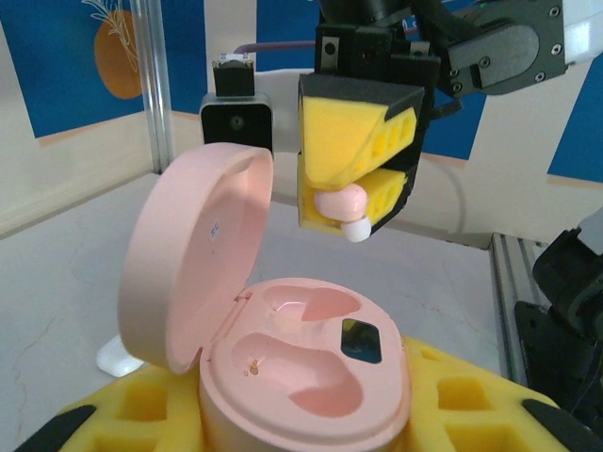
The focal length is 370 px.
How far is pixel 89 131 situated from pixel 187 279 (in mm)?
747

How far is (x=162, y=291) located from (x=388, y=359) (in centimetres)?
4.6

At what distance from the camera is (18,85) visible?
0.555 metres

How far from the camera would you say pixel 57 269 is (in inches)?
19.81

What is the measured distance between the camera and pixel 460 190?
674 mm

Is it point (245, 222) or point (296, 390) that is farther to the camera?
point (245, 222)

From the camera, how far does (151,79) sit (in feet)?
2.562

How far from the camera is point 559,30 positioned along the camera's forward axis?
225mm

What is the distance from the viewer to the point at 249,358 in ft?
0.239

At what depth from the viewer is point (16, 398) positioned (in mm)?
337

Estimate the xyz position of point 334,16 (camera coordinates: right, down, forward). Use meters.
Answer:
(0.022, -0.138, 0.243)

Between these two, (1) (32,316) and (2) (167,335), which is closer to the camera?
(2) (167,335)

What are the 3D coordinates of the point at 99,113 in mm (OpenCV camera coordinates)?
(-386, -214, 701)

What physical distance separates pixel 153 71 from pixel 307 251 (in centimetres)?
52.5

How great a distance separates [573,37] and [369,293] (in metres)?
0.355

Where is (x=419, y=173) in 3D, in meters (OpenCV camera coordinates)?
(0.219, -0.096, 0.687)

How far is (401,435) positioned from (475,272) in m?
0.563

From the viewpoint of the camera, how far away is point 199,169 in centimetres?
6.2

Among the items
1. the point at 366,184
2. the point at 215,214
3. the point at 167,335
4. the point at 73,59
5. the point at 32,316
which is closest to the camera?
the point at 167,335

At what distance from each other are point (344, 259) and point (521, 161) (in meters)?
0.345

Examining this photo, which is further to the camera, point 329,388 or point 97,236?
point 97,236

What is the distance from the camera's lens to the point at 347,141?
0.141 meters

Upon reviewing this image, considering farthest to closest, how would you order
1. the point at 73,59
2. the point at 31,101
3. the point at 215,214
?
the point at 73,59, the point at 31,101, the point at 215,214
